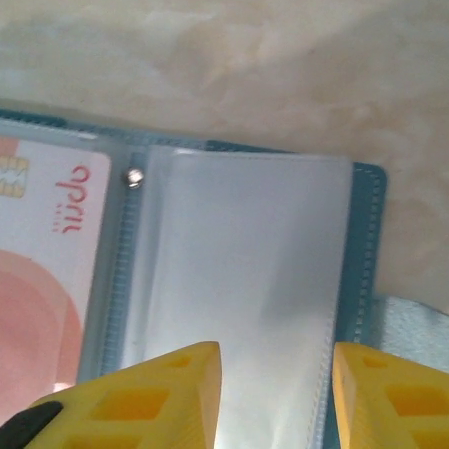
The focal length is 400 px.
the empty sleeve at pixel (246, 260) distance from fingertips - 1.4 in
